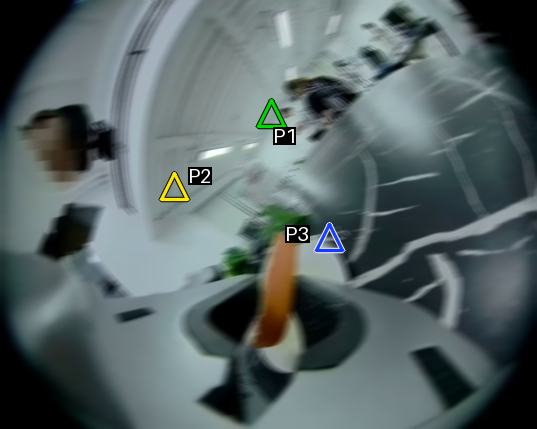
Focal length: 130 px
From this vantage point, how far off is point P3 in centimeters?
15.0
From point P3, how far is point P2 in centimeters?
333.1
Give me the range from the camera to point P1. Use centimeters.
469.6
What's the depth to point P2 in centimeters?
247.2
